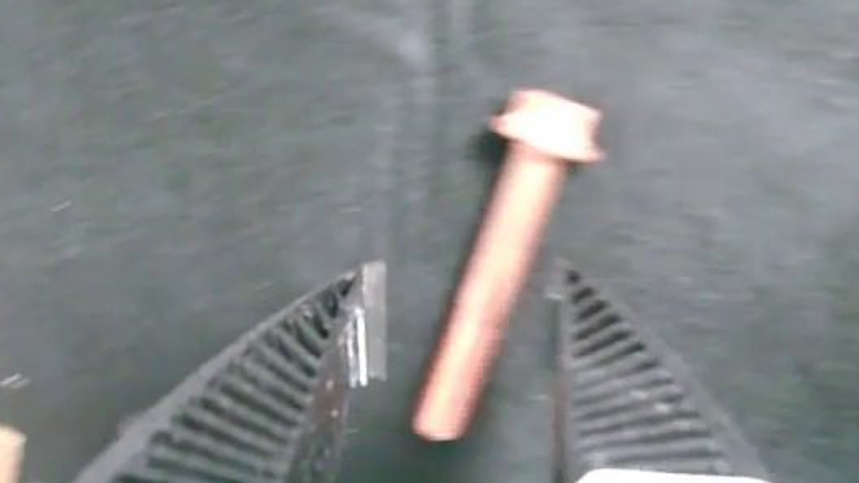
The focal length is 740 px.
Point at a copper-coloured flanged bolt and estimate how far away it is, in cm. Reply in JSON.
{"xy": [508, 254], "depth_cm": 14.9}
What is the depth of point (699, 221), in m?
0.145
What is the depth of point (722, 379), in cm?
14.7
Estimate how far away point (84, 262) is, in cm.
17.5
